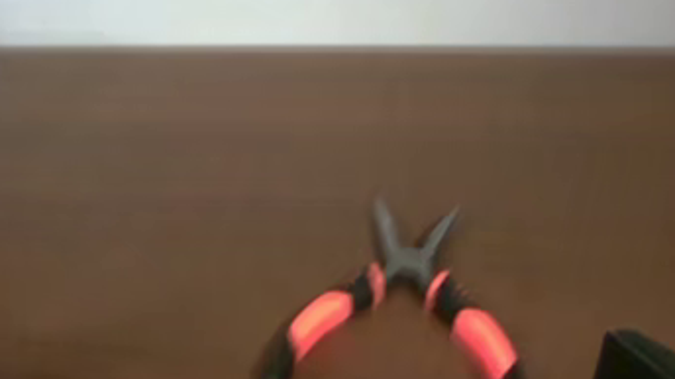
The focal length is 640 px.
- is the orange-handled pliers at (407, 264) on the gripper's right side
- Yep.
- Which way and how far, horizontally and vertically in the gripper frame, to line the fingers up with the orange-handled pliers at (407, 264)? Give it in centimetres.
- Right 6.4 centimetres and down 13.9 centimetres.
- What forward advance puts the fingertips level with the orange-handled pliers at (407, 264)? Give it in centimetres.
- 21.2 centimetres.
